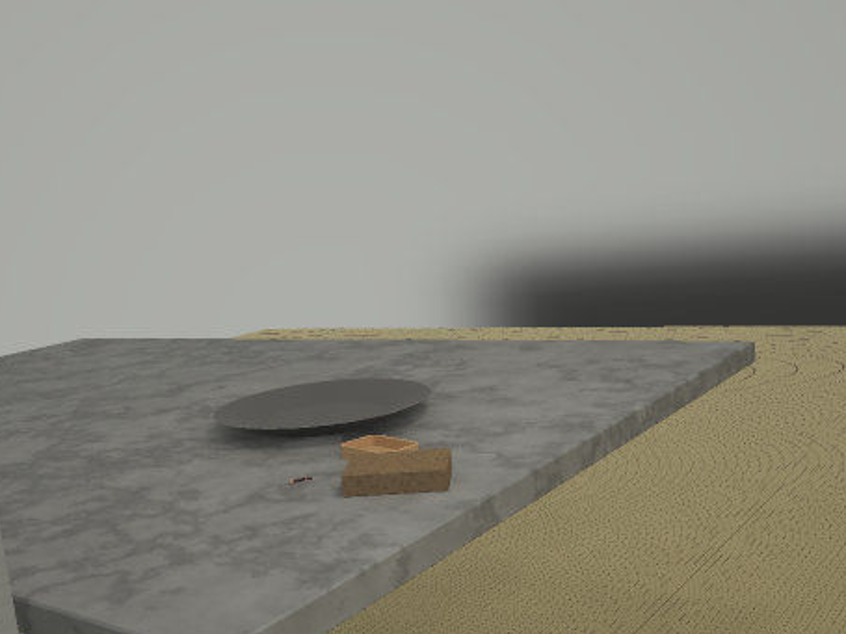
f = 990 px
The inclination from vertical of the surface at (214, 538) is 90 deg.
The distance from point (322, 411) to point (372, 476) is 0.350 m.
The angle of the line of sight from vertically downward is 83 deg.
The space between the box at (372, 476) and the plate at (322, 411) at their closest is 0.118 m.
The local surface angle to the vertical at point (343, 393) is 71 deg.
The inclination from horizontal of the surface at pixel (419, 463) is 2 deg.
